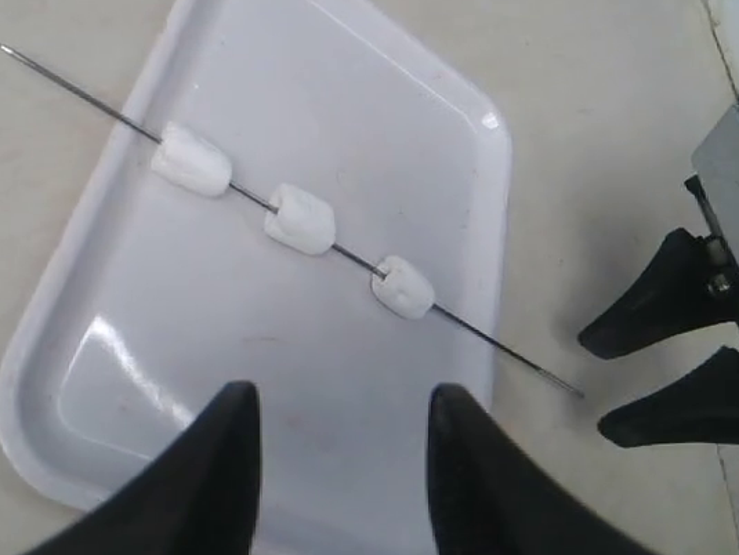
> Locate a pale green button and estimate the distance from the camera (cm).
Not in frame
> the depth at the skewer near (78, 89)?
23.5 centimetres
> Give the pixel coordinates of the tray.
(314, 86)
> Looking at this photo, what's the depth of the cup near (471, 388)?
Not visible
